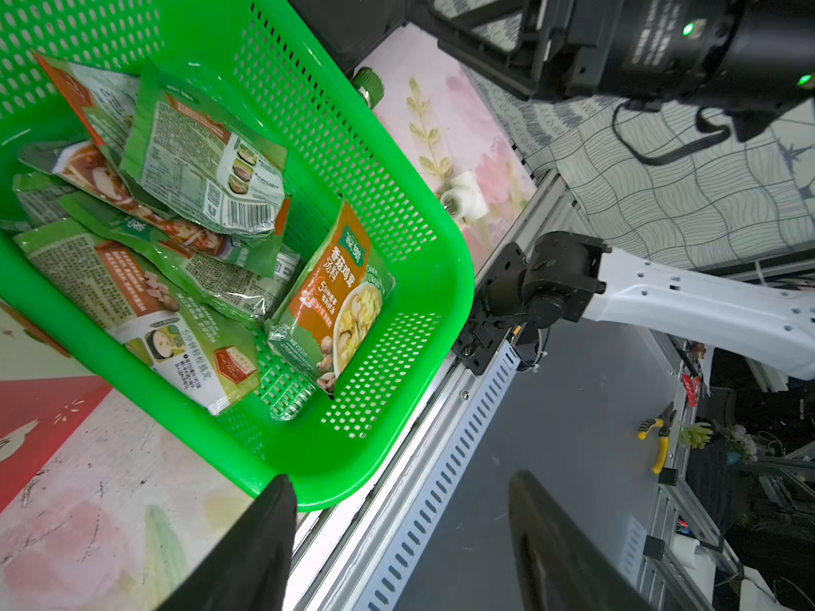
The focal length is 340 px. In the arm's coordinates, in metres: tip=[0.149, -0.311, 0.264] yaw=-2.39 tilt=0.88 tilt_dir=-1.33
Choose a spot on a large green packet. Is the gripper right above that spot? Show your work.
Large green packet: pixel (203, 162)
Spot straight below the gripper: (264, 429)
Offset right in the image ≈ -0.068 m
Offset up in the image ≈ 0.182 m
Image right, in the arm's axes = (cos(yaw), sin(yaw)) = (cos(-2.39), sin(-2.39)) = (-0.731, -0.683)
Image up, in the arm's axes = (-sin(yaw), cos(yaw)) = (0.683, -0.731)
Move = offset right * image right + offset up * image up = -0.068 * (-0.731, -0.683) + 0.182 * (0.683, -0.731) = (0.174, -0.087) m
Target = tip + move = (0.149, -0.311) + (0.174, -0.087) = (0.323, -0.398) m
Length of the move = sqrt(0.174^2 + (-0.087)^2) = 0.195 m
Lined up (within 0.02 m)? 0.195 >= 0.02, so no
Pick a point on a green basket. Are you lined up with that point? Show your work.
Green basket: pixel (332, 444)
Spot straight below the gripper: (264, 429)
Offset right in the image ≈ 0.048 m
Offset up in the image ≈ -0.010 m
Image right, in the arm's axes = (cos(yaw), sin(yaw)) = (cos(-2.39), sin(-2.39)) = (-0.731, -0.683)
Image up, in the arm's axes = (-sin(yaw), cos(yaw)) = (0.683, -0.731)
Move = offset right * image right + offset up * image up = 0.048 * (-0.731, -0.683) + (-0.010) * (0.683, -0.731) = (-0.042, -0.025) m
Target = tip + move = (0.149, -0.311) + (-0.042, -0.025) = (0.107, -0.336) m
Length of the move = sqrt((-0.042)^2 + (-0.025)^2) = 0.049 m
Lined up (within 0.02 m)? 0.049 >= 0.02, so no
